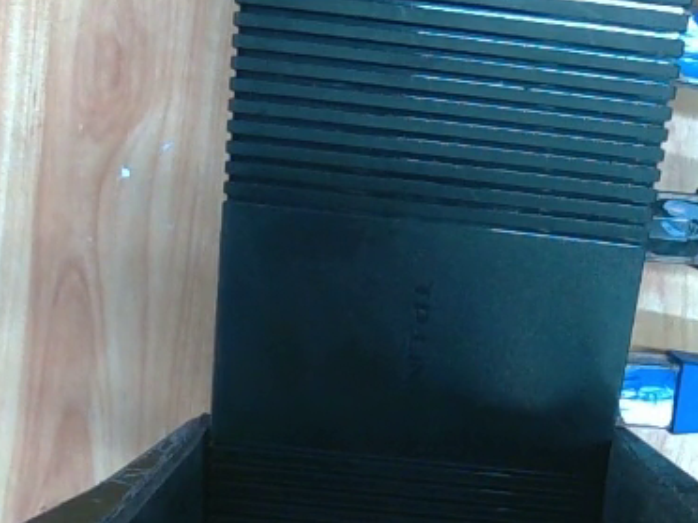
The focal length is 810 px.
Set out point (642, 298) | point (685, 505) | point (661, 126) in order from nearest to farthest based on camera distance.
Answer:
1. point (685, 505)
2. point (661, 126)
3. point (642, 298)

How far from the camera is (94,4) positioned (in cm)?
14.8

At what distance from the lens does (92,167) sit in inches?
5.99

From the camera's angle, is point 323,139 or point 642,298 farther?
point 642,298

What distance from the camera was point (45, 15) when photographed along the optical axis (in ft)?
0.49

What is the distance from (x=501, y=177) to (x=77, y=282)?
0.08 meters

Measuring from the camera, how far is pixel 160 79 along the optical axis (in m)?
0.15

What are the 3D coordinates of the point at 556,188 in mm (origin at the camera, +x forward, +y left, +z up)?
(120, -31, 11)

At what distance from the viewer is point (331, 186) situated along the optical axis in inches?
4.78

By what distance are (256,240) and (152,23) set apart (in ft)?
0.16

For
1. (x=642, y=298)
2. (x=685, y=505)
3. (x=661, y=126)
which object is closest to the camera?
(x=685, y=505)

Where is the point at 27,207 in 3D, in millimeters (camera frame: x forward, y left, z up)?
(154, 58, 9)

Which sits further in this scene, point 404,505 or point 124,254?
point 124,254

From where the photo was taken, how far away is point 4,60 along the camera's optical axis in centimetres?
15.1

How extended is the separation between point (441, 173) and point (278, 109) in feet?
0.08

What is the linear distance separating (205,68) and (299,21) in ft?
0.12

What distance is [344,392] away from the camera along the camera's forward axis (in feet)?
0.41

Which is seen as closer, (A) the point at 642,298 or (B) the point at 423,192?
(B) the point at 423,192

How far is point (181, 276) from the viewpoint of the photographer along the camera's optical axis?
154 millimetres

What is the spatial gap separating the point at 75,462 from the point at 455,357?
82mm

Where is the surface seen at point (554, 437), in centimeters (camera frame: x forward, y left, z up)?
(12.5, -3.3, -2.8)

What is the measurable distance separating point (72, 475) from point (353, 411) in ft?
0.22

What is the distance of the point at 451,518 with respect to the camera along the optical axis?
0.13 metres
